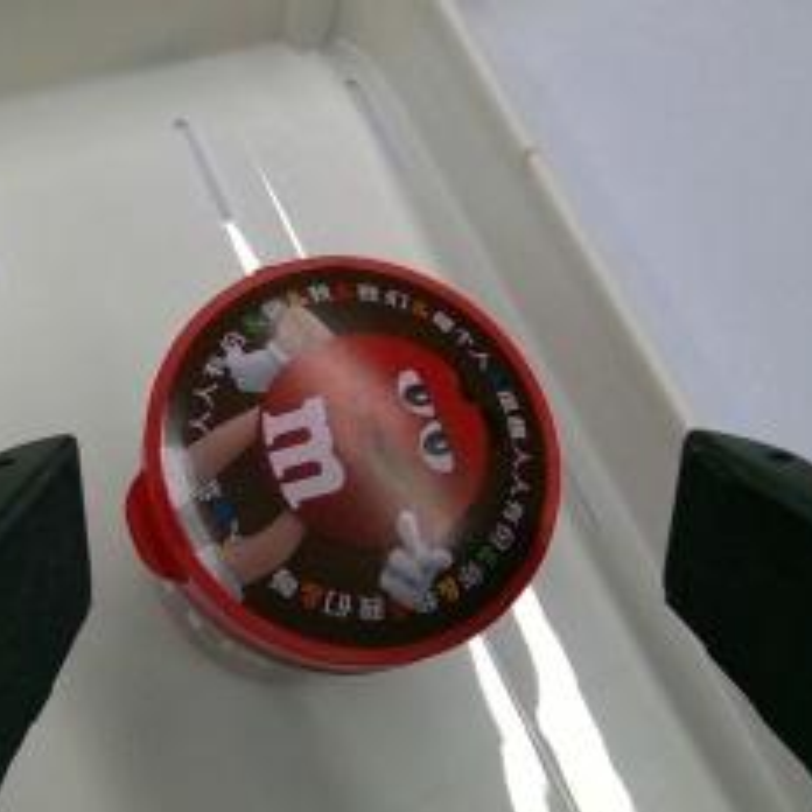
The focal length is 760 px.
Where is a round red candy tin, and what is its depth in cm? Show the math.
Pixel: (348, 488)
Opposite edges: (147, 416), (554, 518)
Apparent size = sqrt((554 - 147)^2 + (518 - 416)^2) = 420 px
True size ≈ 6.4 cm
Depth = focal length * true size / apparent size = 760 * 6.4 / 420 = 11.6 cm
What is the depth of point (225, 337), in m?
0.12
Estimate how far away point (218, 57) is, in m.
0.22
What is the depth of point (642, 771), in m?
0.18
